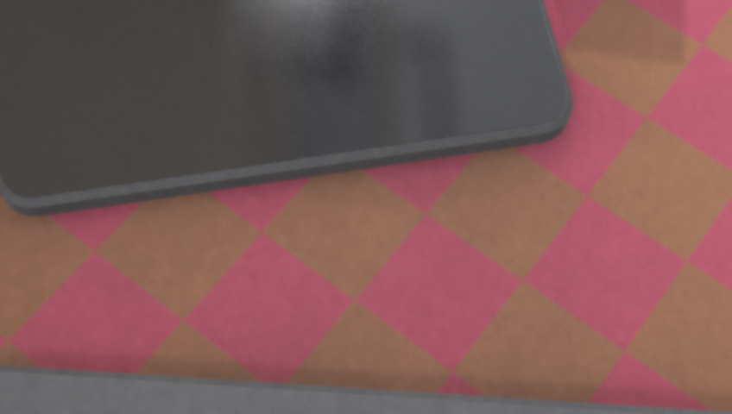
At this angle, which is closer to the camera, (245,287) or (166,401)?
(166,401)

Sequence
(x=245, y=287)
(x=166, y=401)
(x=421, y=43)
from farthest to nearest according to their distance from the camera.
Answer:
(x=421, y=43), (x=245, y=287), (x=166, y=401)

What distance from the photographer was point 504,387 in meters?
0.242

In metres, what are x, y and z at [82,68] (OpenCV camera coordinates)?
(-0.071, -0.035, 0.268)

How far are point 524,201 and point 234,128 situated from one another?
2.89 inches

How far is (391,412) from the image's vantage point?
227 mm

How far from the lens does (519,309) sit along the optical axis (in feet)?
0.822

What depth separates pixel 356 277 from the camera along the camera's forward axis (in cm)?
25.4

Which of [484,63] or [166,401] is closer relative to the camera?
[166,401]

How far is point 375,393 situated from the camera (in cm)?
23.0

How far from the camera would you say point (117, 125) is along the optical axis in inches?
10.29

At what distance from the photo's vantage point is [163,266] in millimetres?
254

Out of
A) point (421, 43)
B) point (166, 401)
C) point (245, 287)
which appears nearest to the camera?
point (166, 401)

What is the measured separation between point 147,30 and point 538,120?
0.334 feet

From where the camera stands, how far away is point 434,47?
272 millimetres

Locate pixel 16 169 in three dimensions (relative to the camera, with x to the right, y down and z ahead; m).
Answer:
(-0.084, -0.009, 0.256)

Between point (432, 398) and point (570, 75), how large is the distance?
9.8cm

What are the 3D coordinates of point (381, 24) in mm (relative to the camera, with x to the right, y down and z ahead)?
(4, -47, 275)

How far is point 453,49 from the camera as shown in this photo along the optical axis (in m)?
0.272

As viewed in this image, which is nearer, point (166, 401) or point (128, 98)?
point (166, 401)

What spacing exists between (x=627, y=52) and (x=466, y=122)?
53mm

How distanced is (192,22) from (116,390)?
0.323 feet

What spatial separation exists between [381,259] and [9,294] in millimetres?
88
